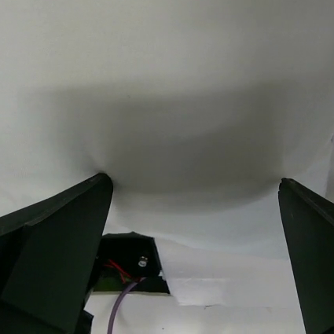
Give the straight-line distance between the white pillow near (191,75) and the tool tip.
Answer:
0.052 m
